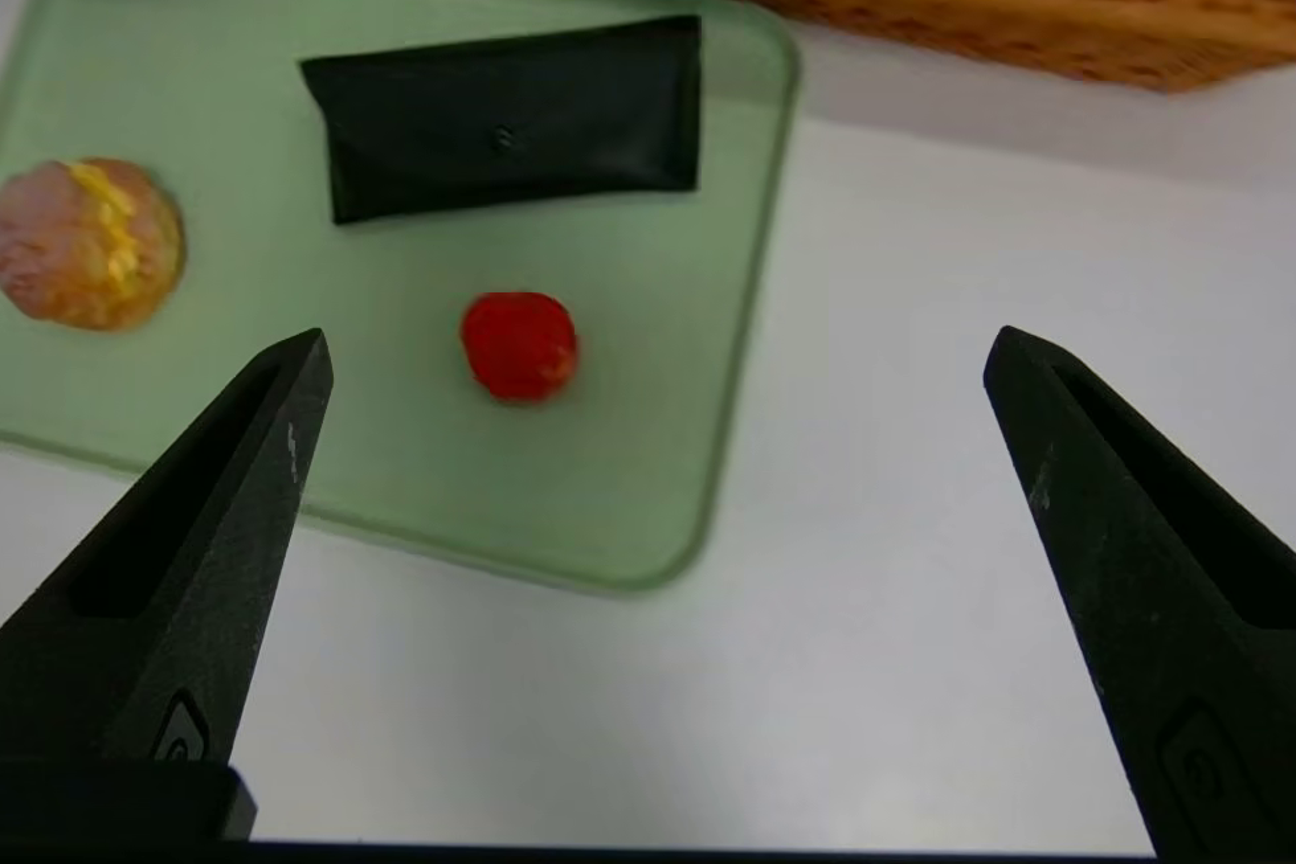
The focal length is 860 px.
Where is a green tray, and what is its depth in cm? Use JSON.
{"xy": [559, 491], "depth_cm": 36.2}
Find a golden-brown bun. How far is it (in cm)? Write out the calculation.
Position in the image: (77, 220)
Opposite edges: (80, 162), (80, 327)
Apparent span = 327 - 162 = 165 px
Physical span ≈ 7.1 cm
Distance from the camera = focal length · physical span / apparent span = 860 · 7.1 / 165 = 37.0 cm
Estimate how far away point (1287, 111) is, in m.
0.369
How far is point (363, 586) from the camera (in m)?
0.363
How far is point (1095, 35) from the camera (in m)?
0.329
